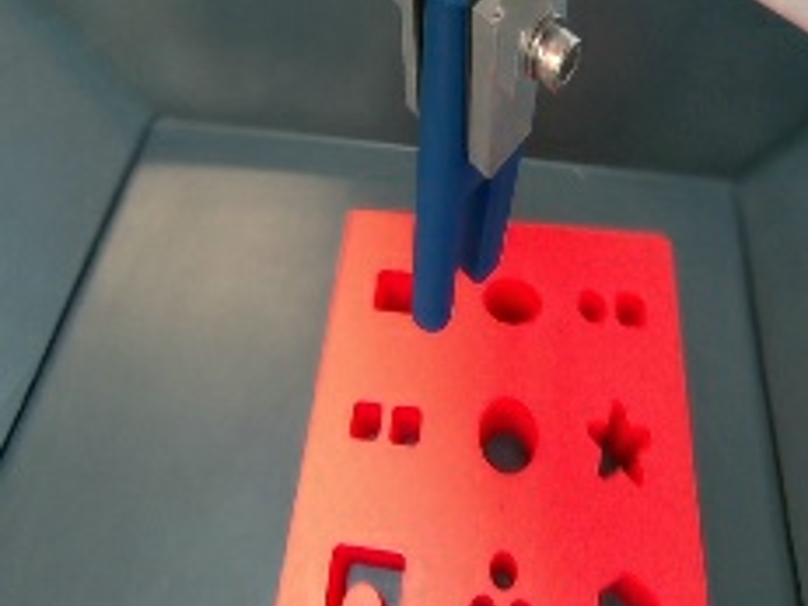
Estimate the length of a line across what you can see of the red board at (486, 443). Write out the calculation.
Actual size ~ 22.8 cm
Opposite edges: (309, 443), (690, 443)
Size in pixels = 690 - 309 = 381 px
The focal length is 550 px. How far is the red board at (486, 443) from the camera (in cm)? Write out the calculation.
Distance = focal length * actual size / size in pixels = 550 * 22.8 / 381 = 32.9 cm
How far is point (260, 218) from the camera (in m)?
0.464
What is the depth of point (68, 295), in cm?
43.4
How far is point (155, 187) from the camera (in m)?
0.482
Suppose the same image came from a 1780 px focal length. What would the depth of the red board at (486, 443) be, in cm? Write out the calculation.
Distance = focal length * actual size / size in pixels = 1780 * 22.8 / 381 = 106.5 cm
